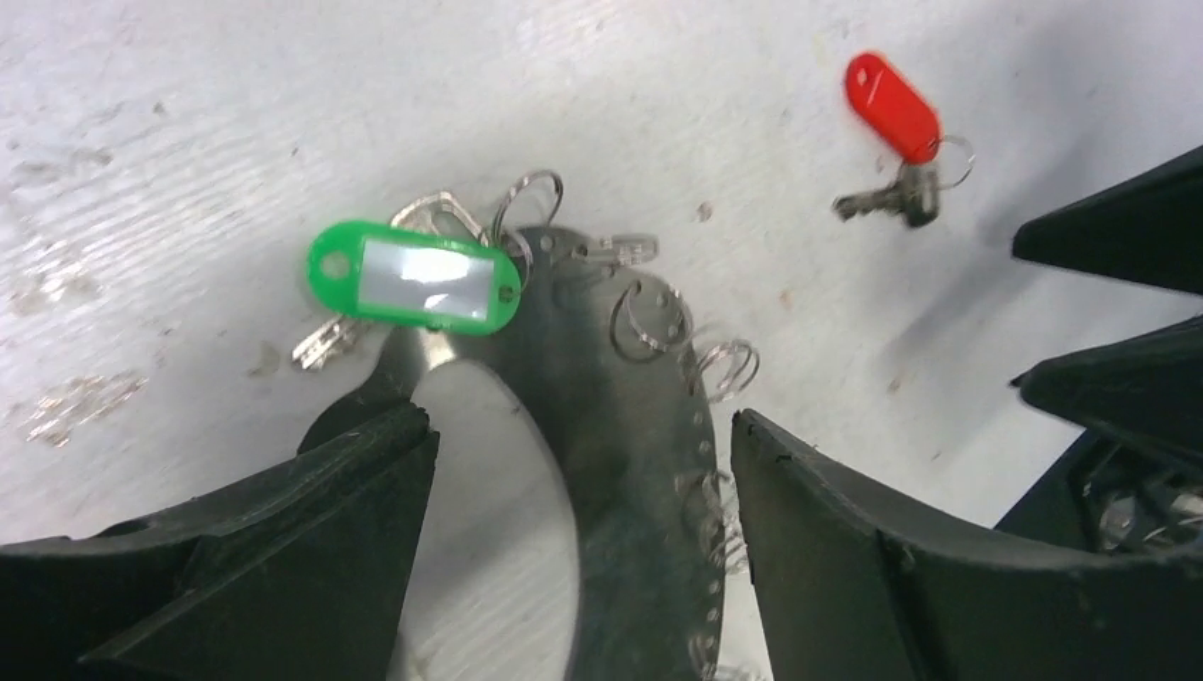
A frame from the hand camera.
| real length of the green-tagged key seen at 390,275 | 1.9 in |
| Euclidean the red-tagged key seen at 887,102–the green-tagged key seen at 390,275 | 6.8 in |
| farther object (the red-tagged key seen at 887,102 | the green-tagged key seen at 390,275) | The red-tagged key |
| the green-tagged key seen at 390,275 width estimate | 0.9 in |
